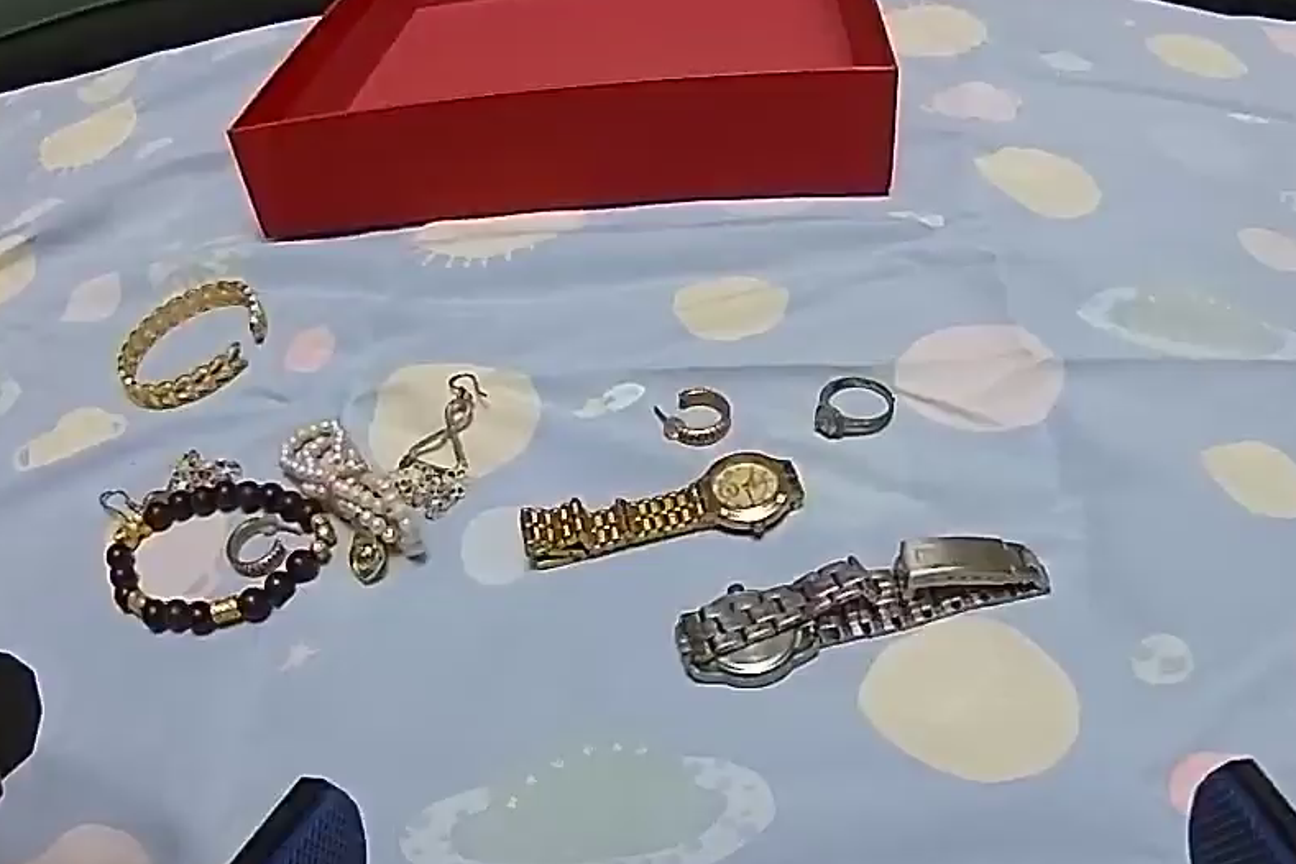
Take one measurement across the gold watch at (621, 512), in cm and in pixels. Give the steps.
Actual size ≈ 7.1 cm
Endpoints: (520, 529), (803, 484)
Apparent size = sqrt((803 - 520)^2 + (529 - 484)^2) = 287 px
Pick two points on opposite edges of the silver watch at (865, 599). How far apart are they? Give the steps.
Actual size ≈ 8.7 cm
Endpoints: (681, 655), (1030, 550)
Apparent size = sqrt((1030 - 681)^2 + (655 - 550)^2) = 364 px
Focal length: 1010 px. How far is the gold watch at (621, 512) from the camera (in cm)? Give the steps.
Distance from the camera = focal length * actual size / apparent size = 1010 * 7.1 / 287 = 25.0 cm
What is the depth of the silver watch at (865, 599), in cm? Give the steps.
Distance from the camera = focal length * actual size / apparent size = 1010 * 8.7 / 364 = 24.1 cm
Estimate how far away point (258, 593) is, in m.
0.232
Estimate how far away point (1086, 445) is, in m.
0.261
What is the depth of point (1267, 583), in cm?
22.7
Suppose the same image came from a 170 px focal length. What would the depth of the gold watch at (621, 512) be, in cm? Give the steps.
Distance from the camera = focal length * actual size / apparent size = 170 * 7.1 / 287 = 4.2 cm
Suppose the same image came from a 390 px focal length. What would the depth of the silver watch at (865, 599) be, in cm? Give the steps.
Distance from the camera = focal length * actual size / apparent size = 390 * 8.7 / 364 = 9.3 cm
